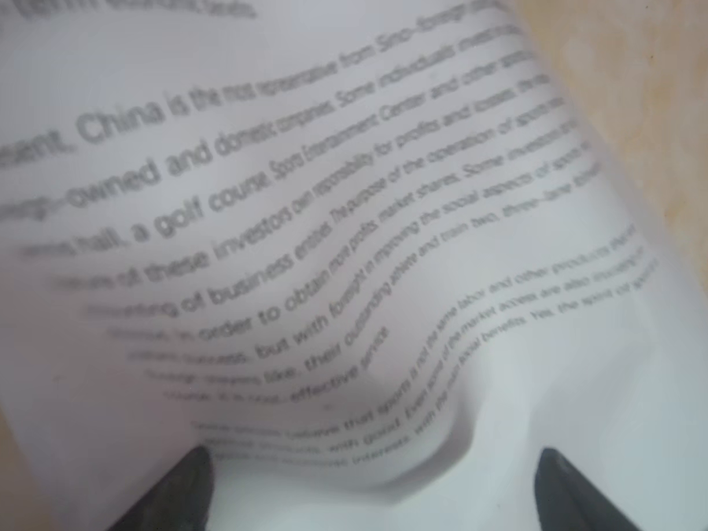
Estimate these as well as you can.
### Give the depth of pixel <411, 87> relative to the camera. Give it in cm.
10.2 centimeters

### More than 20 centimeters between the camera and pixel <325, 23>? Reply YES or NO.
NO

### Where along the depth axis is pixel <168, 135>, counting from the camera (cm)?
7.4 centimeters

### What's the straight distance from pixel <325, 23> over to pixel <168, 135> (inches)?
1.7 inches

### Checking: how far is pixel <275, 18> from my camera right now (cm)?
8.4 centimeters

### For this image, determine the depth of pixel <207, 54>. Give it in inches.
3.0 inches

